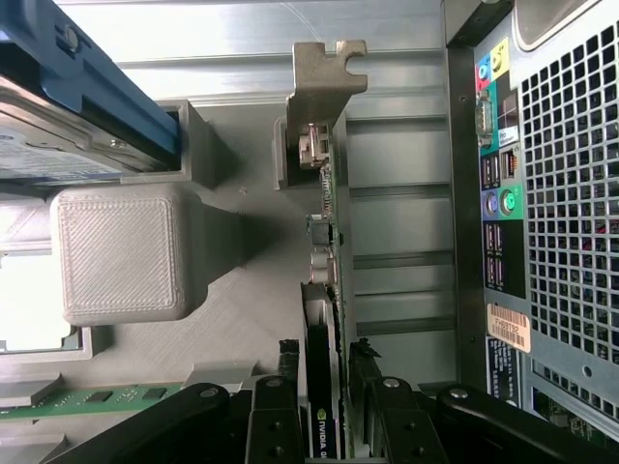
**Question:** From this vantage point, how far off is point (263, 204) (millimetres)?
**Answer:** It's about 218 mm away.

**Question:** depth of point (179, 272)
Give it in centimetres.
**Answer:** It's roughly 7.7 cm from the lens.

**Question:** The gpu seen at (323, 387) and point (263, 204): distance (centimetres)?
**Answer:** Looks like 11.1 cm.

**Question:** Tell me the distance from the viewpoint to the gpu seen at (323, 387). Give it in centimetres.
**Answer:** The gpu seen at (323, 387) sits about 14.2 cm away.

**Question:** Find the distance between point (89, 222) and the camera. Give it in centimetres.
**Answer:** 7.6 cm, roughly.

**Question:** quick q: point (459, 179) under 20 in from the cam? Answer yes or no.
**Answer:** Yes.

